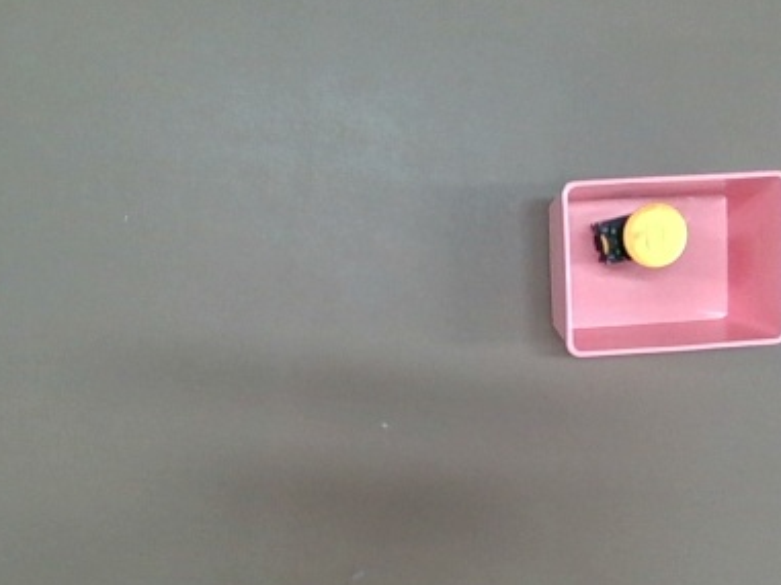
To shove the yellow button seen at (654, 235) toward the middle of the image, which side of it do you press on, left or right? Right.
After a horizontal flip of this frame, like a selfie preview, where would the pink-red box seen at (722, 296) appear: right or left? Left.
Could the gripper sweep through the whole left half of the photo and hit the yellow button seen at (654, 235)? No.
